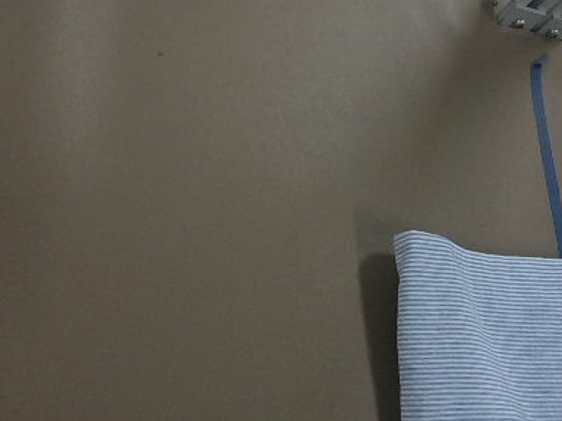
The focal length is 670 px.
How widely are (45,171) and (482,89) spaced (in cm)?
30.2

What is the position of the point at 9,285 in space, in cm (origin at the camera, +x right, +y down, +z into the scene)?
(-12.8, 3.5, 31.9)

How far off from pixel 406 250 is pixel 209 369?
5.05 inches

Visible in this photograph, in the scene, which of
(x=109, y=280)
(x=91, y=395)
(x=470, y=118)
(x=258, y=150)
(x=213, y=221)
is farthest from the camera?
(x=470, y=118)

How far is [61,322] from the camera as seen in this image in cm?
32.1

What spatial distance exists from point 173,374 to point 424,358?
0.442 ft

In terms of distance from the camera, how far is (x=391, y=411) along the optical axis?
0.36 metres

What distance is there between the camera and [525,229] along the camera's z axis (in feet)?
1.44

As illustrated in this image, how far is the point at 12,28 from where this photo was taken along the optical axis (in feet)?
1.21

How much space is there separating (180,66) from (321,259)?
142mm

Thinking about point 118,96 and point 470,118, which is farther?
point 470,118

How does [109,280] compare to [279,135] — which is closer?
[109,280]

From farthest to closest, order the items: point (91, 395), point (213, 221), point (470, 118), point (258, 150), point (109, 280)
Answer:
point (470, 118) > point (258, 150) > point (213, 221) > point (109, 280) > point (91, 395)

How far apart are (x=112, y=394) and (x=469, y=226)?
0.783ft

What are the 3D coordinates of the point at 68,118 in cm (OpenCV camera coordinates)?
(-11.5, -5.0, 36.1)

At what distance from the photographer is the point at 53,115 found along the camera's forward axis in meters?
0.36

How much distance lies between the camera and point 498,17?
0.50m

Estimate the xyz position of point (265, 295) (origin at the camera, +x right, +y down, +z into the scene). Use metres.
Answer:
(-0.008, 0.045, 0.360)

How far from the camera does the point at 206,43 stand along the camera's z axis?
410mm

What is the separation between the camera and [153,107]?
381mm

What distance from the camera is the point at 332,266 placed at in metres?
0.38

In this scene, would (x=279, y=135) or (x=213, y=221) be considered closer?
(x=213, y=221)

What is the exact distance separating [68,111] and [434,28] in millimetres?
269
